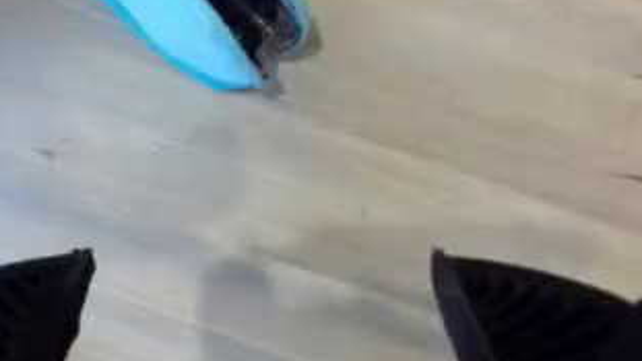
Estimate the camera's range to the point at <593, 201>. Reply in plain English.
In this image, the depth of the point at <593, 201> is roughly 49.0 cm.
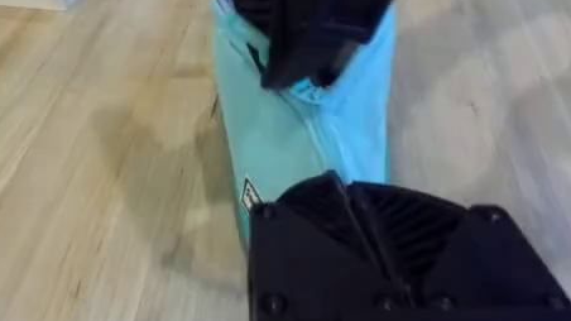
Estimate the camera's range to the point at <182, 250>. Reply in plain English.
In this image, the depth of the point at <182, 250> is roughly 29.5 cm.
